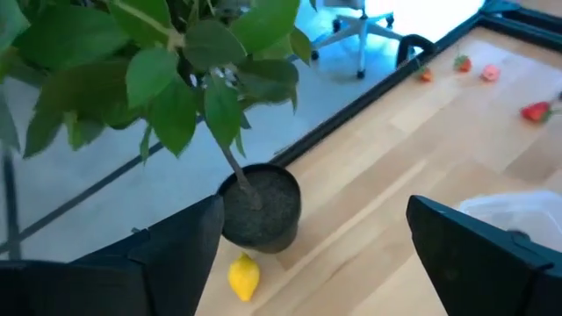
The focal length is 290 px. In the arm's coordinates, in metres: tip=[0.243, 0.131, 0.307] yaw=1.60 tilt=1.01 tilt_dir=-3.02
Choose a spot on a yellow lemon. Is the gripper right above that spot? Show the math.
Yellow lemon: at (243, 277)
Where the gripper would land: below the image
Error right in the image: about -0.112 m
Error up in the image: about 0.061 m
Image right, in the arm's axes = (cos(yaw), sin(yaw)) = (cos(1.60), sin(1.60)) = (-0.029, 1.000)
Image up, in the arm's axes = (-sin(yaw), cos(yaw)) = (-1.000, -0.029)
Move = error right * image right + error up * image up = -0.112 * (-0.029, 1.000) + 0.061 * (-1.000, -0.029) = (-0.058, -0.114) m
Target = tip + move = (0.243, 0.131) + (-0.058, -0.114) = (0.185, 0.017) m
Distance to move = sqrt((-0.058)^2 + (-0.114)^2) = 0.128 m
Lined up (within 0.02 m)? 0.128 >= 0.02, so no
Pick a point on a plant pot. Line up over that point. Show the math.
Plant pot: at (264, 210)
Where the gripper would land: below the image
Error right in the image: about -0.072 m
Error up in the image: about 0.132 m
Image right, in the arm's axes = (cos(yaw), sin(yaw)) = (cos(1.60), sin(1.60)) = (-0.029, 1.000)
Image up, in the arm's axes = (-sin(yaw), cos(yaw)) = (-1.000, -0.029)
Move = error right * image right + error up * image up = -0.072 * (-0.029, 1.000) + 0.132 * (-1.000, -0.029) = (-0.130, -0.076) m
Target = tip + move = (0.243, 0.131) + (-0.130, -0.076) = (0.113, 0.055) m
Distance to move = sqrt((-0.130)^2 + (-0.076)^2) = 0.151 m
Lined up before moving (within 0.02 m)? 0.151 >= 0.02, so no
